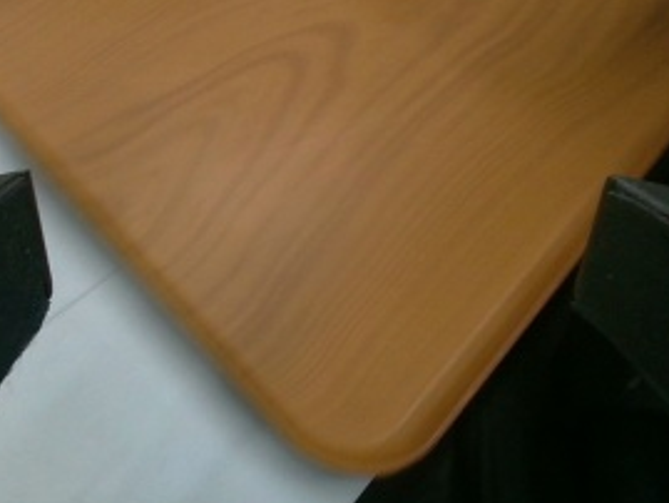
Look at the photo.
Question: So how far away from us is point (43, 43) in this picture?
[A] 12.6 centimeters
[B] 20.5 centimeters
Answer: B

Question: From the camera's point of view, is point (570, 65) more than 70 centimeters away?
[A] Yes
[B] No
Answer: B

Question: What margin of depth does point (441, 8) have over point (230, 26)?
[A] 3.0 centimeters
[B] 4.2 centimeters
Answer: B

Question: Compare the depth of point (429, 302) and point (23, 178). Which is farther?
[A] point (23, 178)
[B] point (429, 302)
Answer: B

